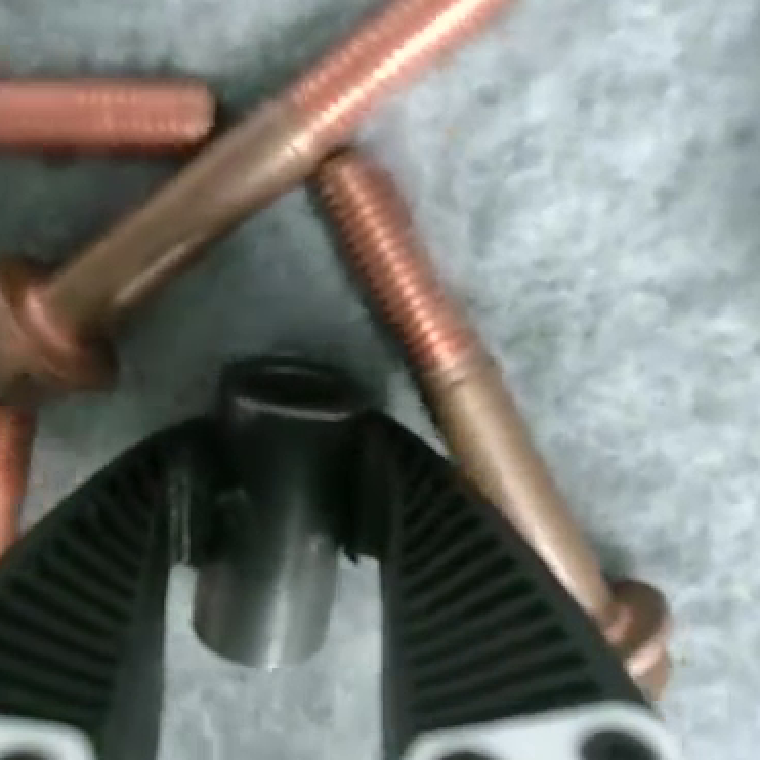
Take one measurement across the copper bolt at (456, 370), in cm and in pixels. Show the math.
Physical size ≈ 8.1 cm
Opposite edges: (324, 165), (662, 688)
Size in pixels = √((662 - 324)² + (688 - 165)²) = 623 px
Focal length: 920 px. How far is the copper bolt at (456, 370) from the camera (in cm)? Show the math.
Depth = focal length · physical size / size in pixels = 920 · 8.1 / 623 = 12.0 cm
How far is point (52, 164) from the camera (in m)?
0.117
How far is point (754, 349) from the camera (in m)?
0.116
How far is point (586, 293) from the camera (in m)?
0.116
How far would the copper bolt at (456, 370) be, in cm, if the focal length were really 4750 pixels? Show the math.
Depth = focal length · physical size / size in pixels = 4750 · 8.1 / 623 = 61.8 cm
